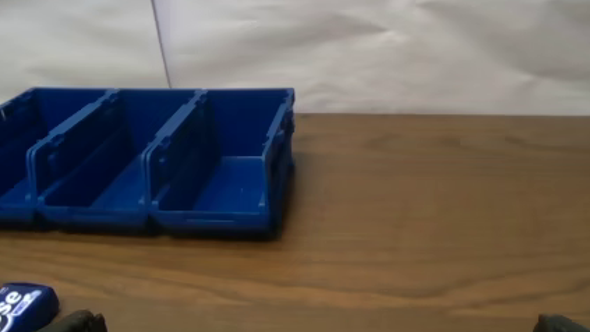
> Measuring the blue mint pack seen at <21, 308>'s sideways offset from the gripper along the camera's left-to-right axis, is it positive or negative?
Negative
> Which way should I slide the picture under the crop box to centre the blue mint pack seen at <21, 308>, left or right?
Right
